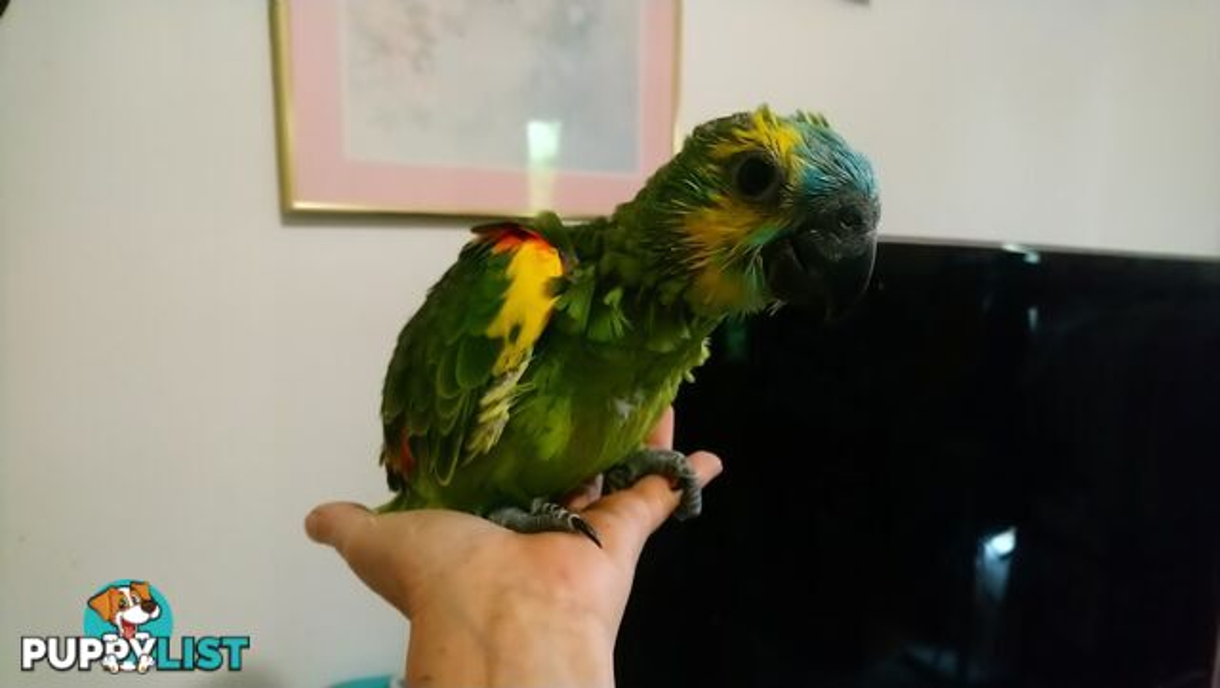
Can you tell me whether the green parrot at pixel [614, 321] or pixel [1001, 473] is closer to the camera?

The green parrot at pixel [614, 321]

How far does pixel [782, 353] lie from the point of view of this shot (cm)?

42.3 centimetres

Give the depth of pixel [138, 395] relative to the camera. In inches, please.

16.7 inches

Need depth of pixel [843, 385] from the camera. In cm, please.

42.3 centimetres

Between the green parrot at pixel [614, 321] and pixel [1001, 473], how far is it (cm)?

22.1 centimetres

